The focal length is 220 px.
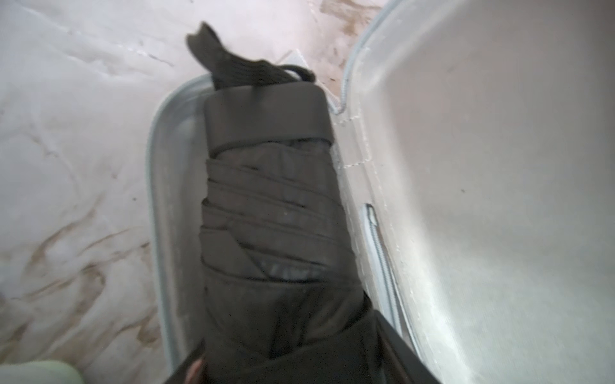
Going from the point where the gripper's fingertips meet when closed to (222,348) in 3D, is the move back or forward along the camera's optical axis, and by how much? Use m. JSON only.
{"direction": "back", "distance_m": 0.035}

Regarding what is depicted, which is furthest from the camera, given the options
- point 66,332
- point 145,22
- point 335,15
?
point 335,15

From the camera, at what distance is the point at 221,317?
6.1 cm

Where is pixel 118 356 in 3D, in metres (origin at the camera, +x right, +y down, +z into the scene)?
(-0.078, 0.062, 0.090)

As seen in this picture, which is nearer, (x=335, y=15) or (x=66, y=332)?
(x=66, y=332)

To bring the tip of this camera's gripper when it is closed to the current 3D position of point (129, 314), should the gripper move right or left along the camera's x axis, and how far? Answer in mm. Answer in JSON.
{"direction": "left", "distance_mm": 75}

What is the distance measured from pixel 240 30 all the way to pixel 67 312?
0.15 meters

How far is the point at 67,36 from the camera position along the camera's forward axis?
10.2cm

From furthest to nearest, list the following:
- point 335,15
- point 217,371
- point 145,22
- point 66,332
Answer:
point 335,15, point 145,22, point 66,332, point 217,371

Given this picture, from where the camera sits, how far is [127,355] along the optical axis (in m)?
0.09

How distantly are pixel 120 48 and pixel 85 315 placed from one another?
116 mm

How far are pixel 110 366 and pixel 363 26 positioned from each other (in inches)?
8.25

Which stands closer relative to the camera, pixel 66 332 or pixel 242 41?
pixel 66 332

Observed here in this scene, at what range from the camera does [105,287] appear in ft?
0.30

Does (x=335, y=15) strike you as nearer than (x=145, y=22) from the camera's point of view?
No

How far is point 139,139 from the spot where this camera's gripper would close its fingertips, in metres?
0.11

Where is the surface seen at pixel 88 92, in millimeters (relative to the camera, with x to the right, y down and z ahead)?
(-100, -47, 101)

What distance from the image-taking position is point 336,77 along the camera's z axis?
5.02 inches

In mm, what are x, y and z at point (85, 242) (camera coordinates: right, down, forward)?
(-94, 17, 93)

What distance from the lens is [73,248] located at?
3.62 inches

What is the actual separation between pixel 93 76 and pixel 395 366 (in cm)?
16.7

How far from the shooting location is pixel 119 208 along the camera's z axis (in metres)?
0.10

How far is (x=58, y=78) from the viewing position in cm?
9.9

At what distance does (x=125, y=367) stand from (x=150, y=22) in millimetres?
152

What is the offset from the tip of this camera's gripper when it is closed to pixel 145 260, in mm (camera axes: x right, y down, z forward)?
(-71, -25, 1)

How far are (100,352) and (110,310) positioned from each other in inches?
0.61

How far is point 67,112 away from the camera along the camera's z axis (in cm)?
9.8
